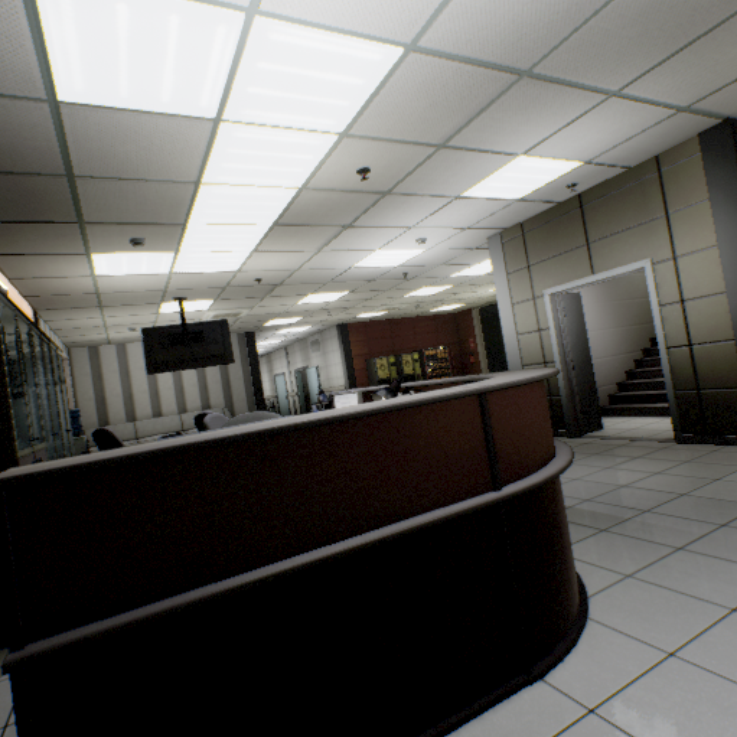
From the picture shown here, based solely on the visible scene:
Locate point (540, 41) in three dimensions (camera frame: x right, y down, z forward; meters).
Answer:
(1.11, -2.12, 3.01)

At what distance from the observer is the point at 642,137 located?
4768mm

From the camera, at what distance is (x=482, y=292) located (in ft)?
45.0

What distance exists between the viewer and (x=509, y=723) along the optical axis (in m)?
1.68

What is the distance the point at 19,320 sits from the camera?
3.33 meters

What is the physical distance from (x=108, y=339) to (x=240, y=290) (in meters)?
5.33

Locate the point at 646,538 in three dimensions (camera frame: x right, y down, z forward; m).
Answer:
(1.80, 1.10, 3.05)

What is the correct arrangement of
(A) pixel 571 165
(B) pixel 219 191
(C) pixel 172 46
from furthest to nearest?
(A) pixel 571 165 > (B) pixel 219 191 > (C) pixel 172 46

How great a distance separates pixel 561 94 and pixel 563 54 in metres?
0.55

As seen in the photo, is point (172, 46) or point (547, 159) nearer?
point (172, 46)

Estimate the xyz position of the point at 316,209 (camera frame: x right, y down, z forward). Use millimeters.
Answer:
(-602, -1812, 5241)

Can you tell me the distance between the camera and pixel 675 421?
5.44 metres

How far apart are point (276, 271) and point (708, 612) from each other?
6.88 m

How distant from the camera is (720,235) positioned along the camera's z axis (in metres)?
4.84

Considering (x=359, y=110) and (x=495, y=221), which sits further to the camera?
(x=495, y=221)

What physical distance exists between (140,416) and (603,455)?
11.6 metres

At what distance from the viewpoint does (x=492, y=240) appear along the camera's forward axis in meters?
7.57

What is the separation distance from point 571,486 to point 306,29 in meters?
4.19

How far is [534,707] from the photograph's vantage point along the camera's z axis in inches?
68.6

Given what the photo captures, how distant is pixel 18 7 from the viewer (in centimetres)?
213

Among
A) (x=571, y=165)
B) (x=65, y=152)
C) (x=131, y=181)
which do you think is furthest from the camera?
(x=571, y=165)

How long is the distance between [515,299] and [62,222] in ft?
19.9

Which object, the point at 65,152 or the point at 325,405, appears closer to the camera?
the point at 65,152
